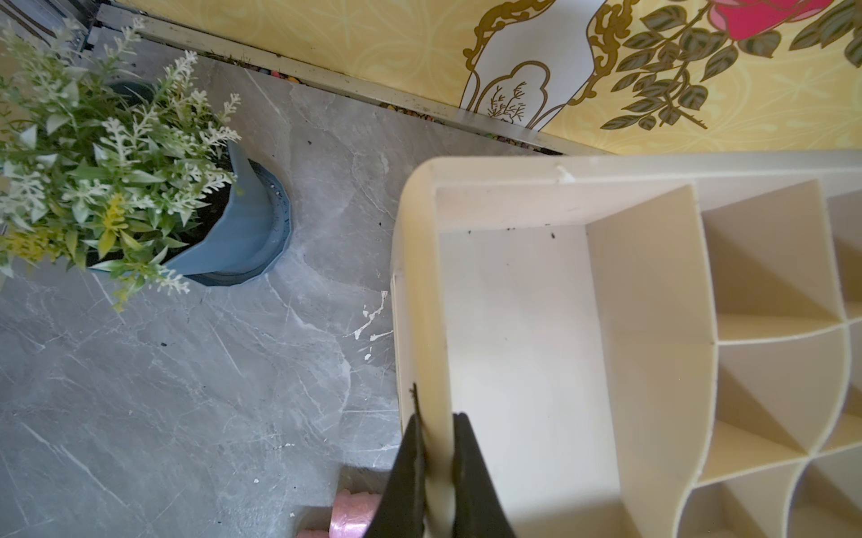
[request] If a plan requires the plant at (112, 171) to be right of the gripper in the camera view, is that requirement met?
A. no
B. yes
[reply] A.
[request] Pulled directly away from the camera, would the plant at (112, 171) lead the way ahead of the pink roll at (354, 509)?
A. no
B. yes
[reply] A.
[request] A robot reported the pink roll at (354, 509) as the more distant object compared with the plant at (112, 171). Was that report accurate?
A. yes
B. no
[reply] A.
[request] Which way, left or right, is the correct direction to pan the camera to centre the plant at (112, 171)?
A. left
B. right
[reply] A.
